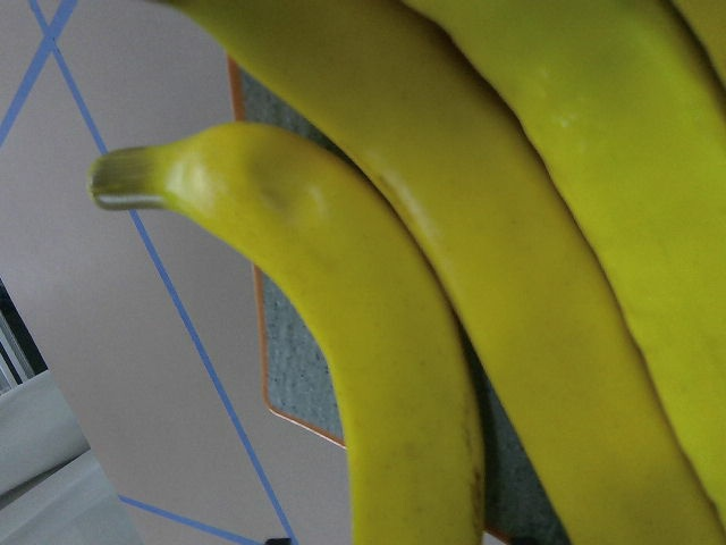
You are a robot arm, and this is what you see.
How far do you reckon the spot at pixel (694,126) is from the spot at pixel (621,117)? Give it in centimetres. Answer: It comes to 1cm.
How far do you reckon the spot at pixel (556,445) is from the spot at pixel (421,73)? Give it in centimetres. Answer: It comes to 9cm.
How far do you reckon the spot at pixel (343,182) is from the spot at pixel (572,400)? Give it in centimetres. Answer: It comes to 7cm.
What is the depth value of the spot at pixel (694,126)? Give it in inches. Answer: Roughly 3in from the viewpoint.
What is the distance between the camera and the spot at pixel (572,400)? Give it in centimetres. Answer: Around 11cm.
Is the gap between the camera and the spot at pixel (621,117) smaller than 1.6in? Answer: No.
